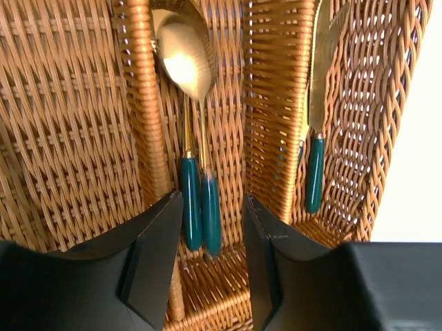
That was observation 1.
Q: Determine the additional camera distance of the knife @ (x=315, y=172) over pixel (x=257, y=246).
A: about 165 mm
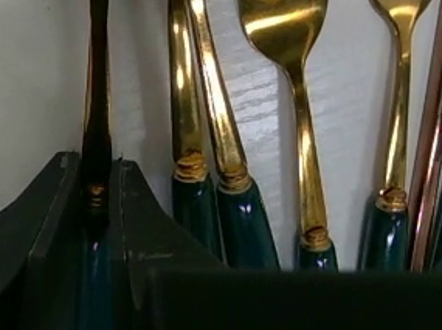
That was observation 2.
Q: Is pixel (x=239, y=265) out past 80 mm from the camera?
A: yes
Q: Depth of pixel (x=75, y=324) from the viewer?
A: about 156 mm
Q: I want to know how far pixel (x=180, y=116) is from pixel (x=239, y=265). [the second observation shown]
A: about 45 mm
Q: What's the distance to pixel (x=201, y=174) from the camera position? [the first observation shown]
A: about 201 mm
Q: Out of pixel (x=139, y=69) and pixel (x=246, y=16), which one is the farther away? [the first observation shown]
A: pixel (x=246, y=16)
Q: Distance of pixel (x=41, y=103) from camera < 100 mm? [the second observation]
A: no
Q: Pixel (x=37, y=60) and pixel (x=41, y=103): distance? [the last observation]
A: about 10 mm
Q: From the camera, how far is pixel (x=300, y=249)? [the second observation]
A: about 183 mm
